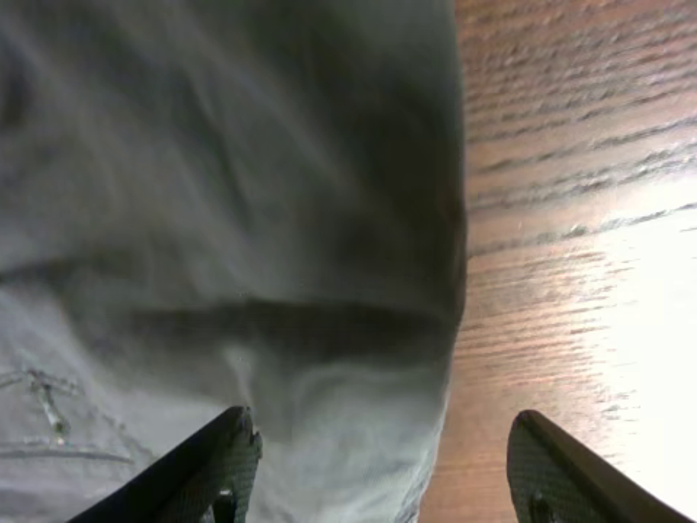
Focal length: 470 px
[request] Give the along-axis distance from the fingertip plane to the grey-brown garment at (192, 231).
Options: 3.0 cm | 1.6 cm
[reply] 3.0 cm
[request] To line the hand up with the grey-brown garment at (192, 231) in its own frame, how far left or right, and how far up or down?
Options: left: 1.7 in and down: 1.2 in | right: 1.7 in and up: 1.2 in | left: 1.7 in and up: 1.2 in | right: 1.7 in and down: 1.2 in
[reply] left: 1.7 in and up: 1.2 in
